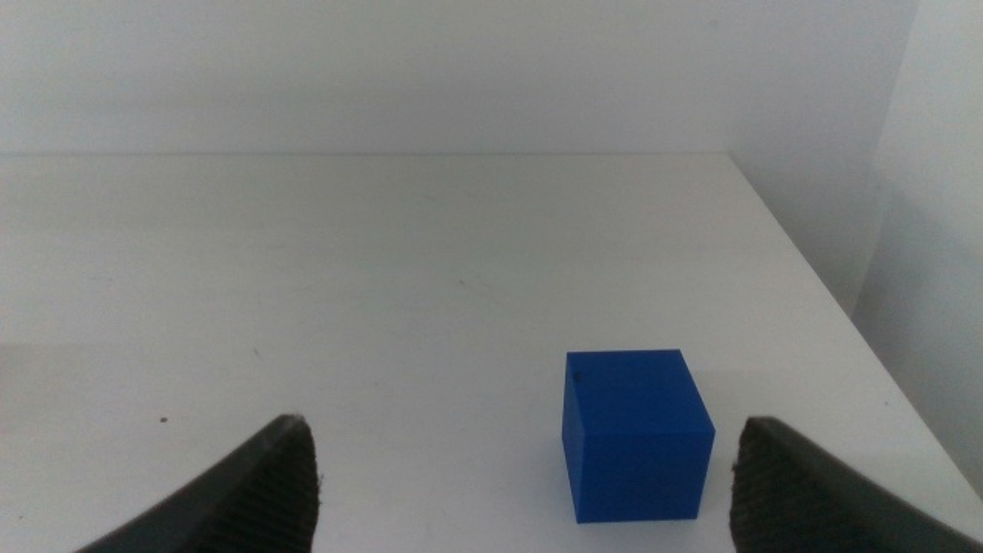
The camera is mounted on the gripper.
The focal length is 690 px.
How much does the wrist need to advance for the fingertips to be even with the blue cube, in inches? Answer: Close to 5.0 inches.
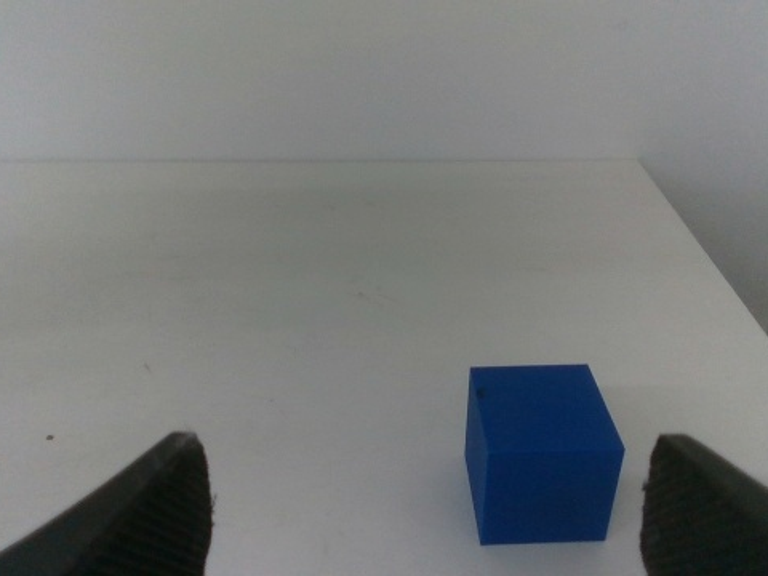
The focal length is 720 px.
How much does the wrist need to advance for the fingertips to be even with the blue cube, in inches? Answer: Close to 5.0 inches.
